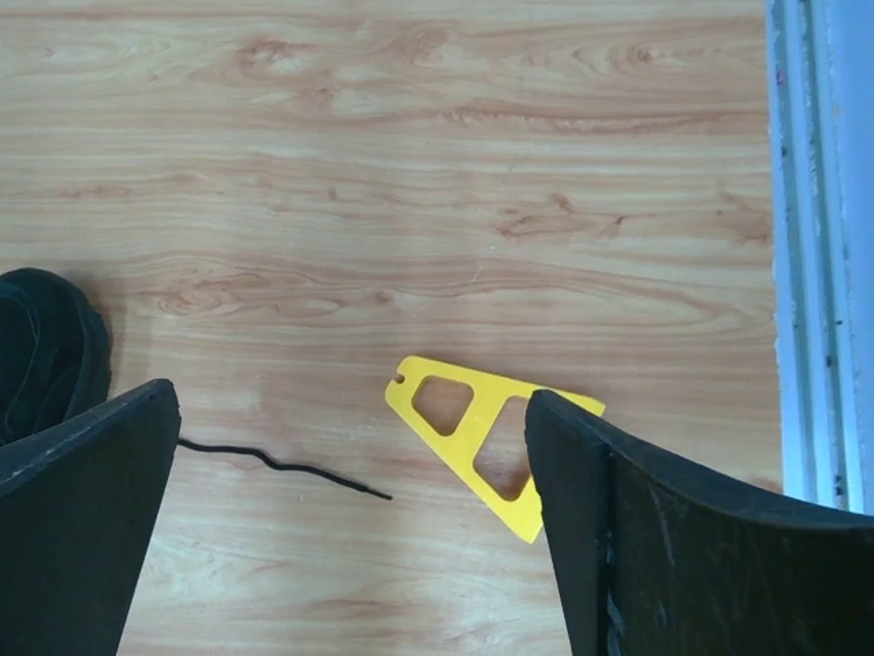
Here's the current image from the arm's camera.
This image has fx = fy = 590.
**Is the shoe located at (22, 369) neither right of the centre nor in the exact middle of the photo?**
yes

**If I put my fingers on the left side of the shoe located at (22, 369), from the camera's view, are they between the shoe located at (22, 369) and the yellow block located at (456, 447)?**
no

